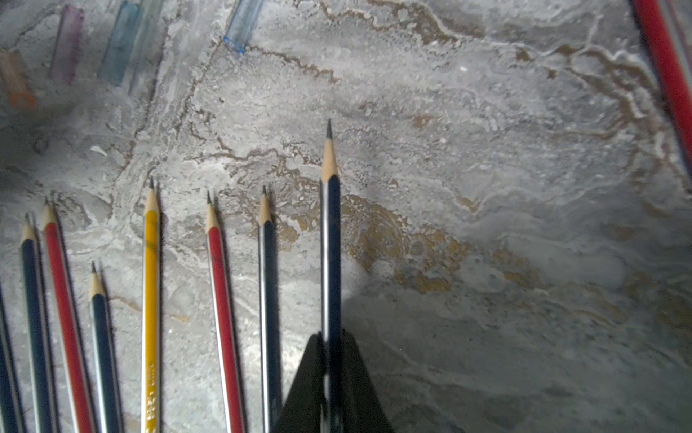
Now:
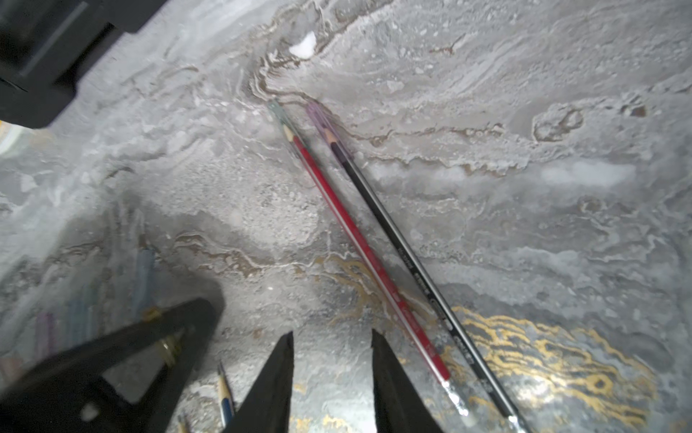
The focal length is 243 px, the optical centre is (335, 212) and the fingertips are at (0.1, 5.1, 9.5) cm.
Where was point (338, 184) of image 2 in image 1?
out of view
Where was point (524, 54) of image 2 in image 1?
out of view
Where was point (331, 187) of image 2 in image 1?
out of view
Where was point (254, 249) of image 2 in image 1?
[452, 10]
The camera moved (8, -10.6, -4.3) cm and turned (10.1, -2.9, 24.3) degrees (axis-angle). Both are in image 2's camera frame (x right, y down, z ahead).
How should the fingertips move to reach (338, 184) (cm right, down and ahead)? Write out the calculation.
Same point in image 1: out of view, so can't triangulate
Depth by eye ~ 15.4 cm
Right of the camera ~ 0.2 cm
Down from the camera ~ -1.6 cm
From the fingertips = (right, down, depth) - fingertips = (0.2, -1.6, 15.4) - (0.1, 5.1, 9.5) = (0.1, -6.7, 5.9) cm
Between the fingers? no
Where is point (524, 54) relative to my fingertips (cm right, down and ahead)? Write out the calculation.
Same point in image 1: out of view, so can't triangulate
Depth by eye ~ 12.9 cm
Right of the camera ~ 10.2 cm
Down from the camera ~ -7.8 cm
From the fingertips = (right, down, depth) - fingertips = (10.2, -7.8, 12.9) - (0.1, 5.1, 9.5) = (10.1, -12.9, 3.4) cm
Between the fingers? no
